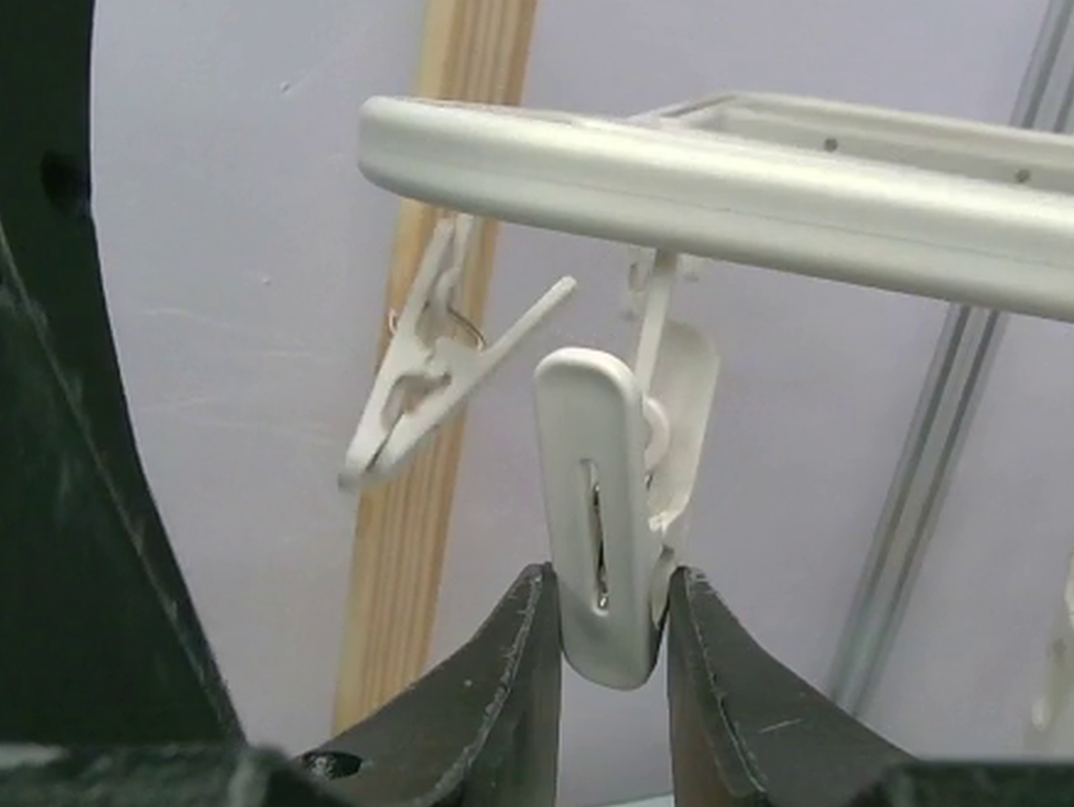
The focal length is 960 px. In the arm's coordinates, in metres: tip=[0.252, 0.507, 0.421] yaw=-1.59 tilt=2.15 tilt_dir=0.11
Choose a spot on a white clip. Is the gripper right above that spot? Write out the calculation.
White clip: pixel (624, 425)
Going straight down, the gripper lands at: (613, 587)
Offset right in the picture ~ -0.004 m
Offset up in the picture ~ -0.019 m, after correcting for the viewing angle (in raw pixels, the point is above the landing spot)
Picture right, in the arm's axes = (cos(yaw), sin(yaw)) = (cos(-1.59), sin(-1.59)) = (-0.019, -1.000)
Picture up, in the arm's axes = (-sin(yaw), cos(yaw)) = (1.000, -0.019)
Move = offset right * picture right + offset up * picture up = -0.004 * (-0.019, -1.000) + (-0.019) * (1.000, -0.019) = (-0.019, 0.004) m
Goal = tip + move = (0.252, 0.507) + (-0.019, 0.004) = (0.233, 0.511) m
Length of the move = sqrt((-0.019)**2 + 0.004**2) = 0.019 m
Lined up (within 0.02 m)? 0.019 < 0.02, so yes
